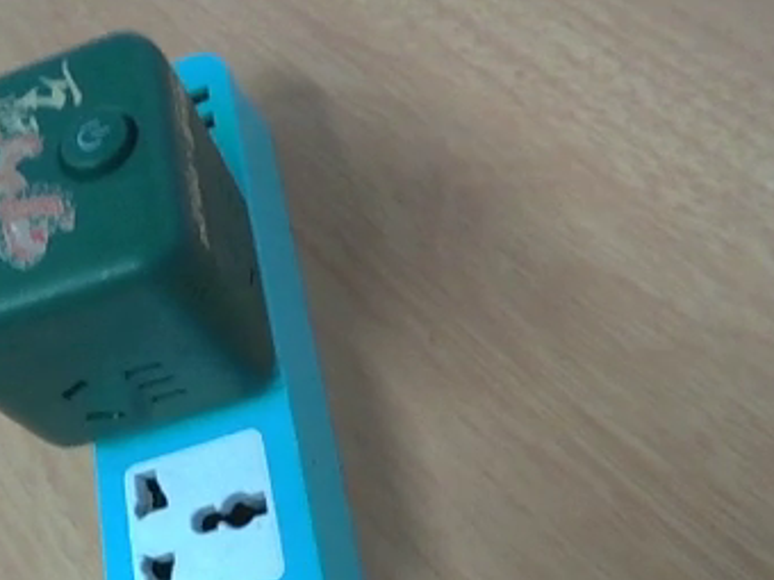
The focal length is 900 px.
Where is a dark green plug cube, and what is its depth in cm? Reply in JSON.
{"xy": [78, 269], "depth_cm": 14.7}
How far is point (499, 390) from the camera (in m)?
0.209
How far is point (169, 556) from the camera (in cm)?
19.3
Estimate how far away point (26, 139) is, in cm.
16.2
